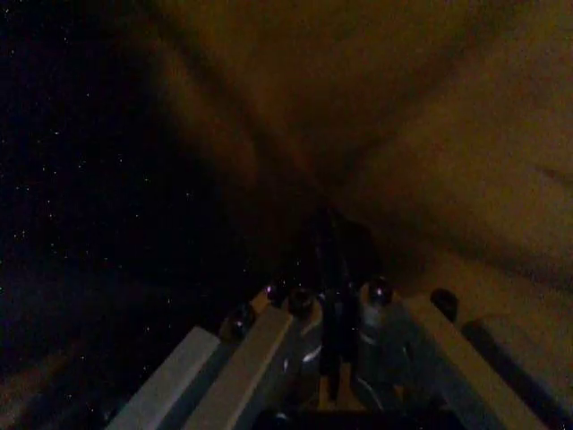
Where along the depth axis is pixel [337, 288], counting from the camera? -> 9.9 centimeters
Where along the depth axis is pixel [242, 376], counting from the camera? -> 6.7 centimeters
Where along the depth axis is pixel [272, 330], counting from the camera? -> 7.8 centimeters
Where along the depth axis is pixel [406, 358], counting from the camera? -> 8.2 centimeters
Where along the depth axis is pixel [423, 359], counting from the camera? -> 7.5 centimeters
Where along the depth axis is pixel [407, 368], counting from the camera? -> 8.3 centimeters
